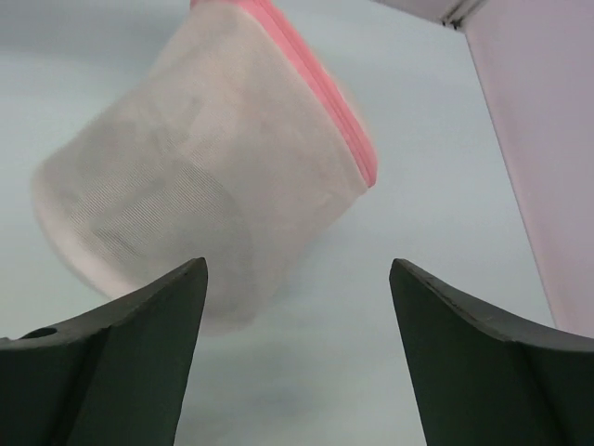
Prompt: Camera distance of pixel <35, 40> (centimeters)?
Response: 32.3

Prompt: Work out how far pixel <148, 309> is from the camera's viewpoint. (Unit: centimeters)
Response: 9.5

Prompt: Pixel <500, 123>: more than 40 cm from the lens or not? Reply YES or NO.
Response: YES.

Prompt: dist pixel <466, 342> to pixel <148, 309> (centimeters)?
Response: 7.9

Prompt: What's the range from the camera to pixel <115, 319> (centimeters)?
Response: 8.6

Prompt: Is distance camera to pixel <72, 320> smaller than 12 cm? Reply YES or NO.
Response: YES.

